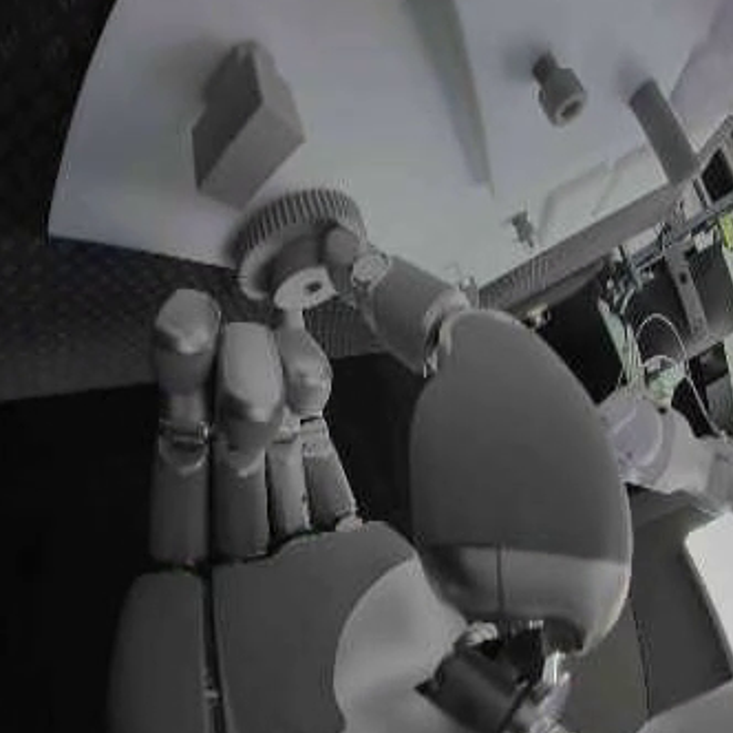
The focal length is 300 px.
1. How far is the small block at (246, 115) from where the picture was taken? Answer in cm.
It's about 4.3 cm away.
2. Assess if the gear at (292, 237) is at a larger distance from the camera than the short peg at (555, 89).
yep
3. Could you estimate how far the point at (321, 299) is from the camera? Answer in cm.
It's roughly 13.7 cm from the lens.
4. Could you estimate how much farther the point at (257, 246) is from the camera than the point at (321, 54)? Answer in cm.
Roughly 4.4 cm.
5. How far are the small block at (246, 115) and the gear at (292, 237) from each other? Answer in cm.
Roughly 6.5 cm in a straight line.
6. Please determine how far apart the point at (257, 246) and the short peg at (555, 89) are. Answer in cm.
It's about 10.6 cm.
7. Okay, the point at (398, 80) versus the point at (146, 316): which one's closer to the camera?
Closer: the point at (398, 80)
